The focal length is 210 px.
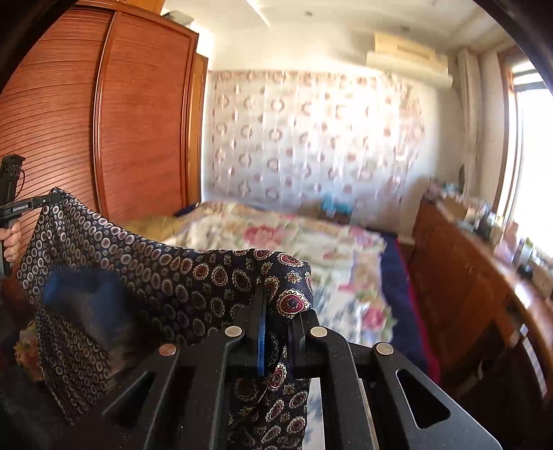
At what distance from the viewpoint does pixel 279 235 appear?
4.417 feet

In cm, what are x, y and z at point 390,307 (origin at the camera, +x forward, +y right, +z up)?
(80.2, 48.4, -33.9)

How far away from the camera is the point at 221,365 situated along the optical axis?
59 mm

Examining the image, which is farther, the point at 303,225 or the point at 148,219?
the point at 303,225

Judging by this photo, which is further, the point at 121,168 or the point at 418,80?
the point at 418,80

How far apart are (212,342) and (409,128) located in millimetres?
2264

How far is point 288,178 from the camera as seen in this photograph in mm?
2204

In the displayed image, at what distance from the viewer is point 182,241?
1.14m

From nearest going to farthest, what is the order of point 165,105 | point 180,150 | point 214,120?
point 165,105 → point 180,150 → point 214,120

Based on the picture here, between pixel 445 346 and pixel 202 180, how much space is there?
2.84 m

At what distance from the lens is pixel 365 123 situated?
180.2cm

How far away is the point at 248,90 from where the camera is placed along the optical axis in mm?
1984

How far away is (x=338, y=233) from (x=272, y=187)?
3.461ft

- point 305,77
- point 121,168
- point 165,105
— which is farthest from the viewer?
point 305,77

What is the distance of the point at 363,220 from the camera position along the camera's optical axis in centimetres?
209.9

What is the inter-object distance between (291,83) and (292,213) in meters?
1.34

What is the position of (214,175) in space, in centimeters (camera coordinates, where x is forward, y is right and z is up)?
(244.8, -70.9, 57.6)

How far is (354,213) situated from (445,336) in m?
1.42

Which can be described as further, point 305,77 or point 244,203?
point 244,203

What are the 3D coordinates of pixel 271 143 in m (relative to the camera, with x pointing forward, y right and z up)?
(2.136, -0.052, 0.817)

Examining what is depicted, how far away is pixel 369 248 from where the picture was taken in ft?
4.21

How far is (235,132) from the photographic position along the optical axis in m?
2.19

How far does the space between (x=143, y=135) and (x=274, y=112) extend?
4.566 ft
